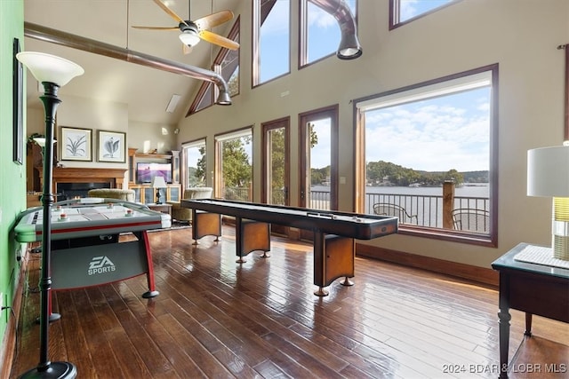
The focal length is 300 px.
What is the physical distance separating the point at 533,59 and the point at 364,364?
11.2 ft

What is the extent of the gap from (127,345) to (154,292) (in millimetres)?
922

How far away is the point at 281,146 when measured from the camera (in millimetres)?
6238

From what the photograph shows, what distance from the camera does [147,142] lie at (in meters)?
9.92

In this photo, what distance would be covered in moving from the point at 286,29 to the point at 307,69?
4.24 ft

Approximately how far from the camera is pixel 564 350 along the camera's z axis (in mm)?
2002

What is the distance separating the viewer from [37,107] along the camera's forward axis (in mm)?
7844

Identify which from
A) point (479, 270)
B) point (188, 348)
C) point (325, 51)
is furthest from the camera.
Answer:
point (325, 51)

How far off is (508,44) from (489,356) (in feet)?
10.4

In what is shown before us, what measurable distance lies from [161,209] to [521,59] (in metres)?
7.09

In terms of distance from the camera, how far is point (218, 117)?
814 centimetres

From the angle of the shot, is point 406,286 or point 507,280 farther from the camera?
point 406,286

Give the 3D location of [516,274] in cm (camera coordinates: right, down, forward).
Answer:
(123, 45, 157)

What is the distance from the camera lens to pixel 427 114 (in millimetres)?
4195

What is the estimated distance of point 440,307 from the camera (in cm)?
268

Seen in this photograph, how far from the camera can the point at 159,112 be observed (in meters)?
9.78

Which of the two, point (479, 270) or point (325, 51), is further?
point (325, 51)

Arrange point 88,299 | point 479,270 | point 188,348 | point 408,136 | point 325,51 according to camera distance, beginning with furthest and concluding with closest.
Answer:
point 325,51, point 408,136, point 479,270, point 88,299, point 188,348

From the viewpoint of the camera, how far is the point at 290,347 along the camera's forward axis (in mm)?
2051

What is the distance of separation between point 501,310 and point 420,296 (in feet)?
4.47

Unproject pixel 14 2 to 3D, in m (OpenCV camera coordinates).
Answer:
(-2.59, -1.80, 2.86)

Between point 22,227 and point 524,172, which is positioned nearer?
point 22,227

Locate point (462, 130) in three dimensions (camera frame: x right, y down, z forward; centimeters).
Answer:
(230, -76, 382)
